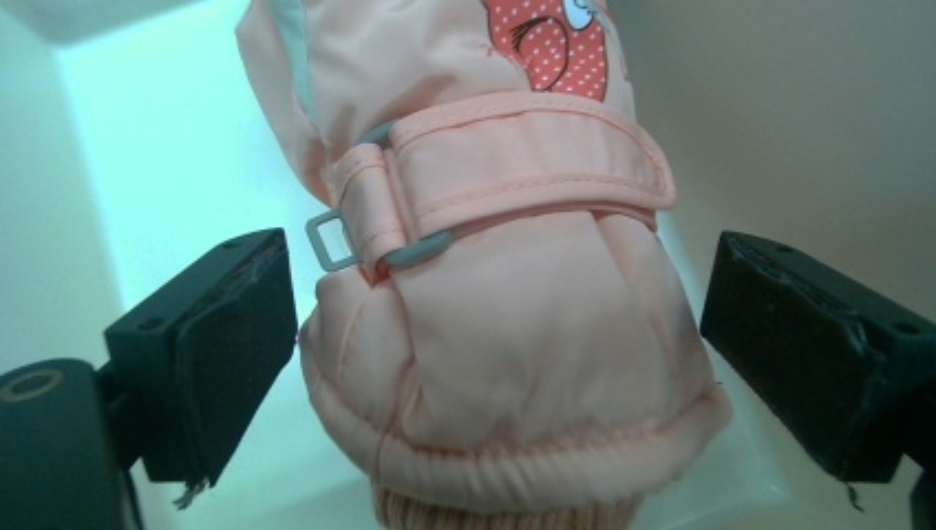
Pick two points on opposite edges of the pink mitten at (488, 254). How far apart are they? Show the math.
Real span ≈ 5.9 cm
Edges: (316, 288), (654, 223)
Span in pixels = √((654 - 316)² + (288 - 223)²) = 344 px
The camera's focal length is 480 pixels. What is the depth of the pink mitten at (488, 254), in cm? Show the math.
Distance = focal length · real span / span in pixels = 480 · 5.9 / 344 = 8.2 cm
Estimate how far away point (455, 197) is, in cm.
7.8
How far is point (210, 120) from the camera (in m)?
0.187
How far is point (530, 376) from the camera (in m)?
0.075
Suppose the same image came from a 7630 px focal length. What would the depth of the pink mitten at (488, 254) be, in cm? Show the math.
Distance = focal length · real span / span in pixels = 7630 · 5.9 / 344 = 130.9 cm
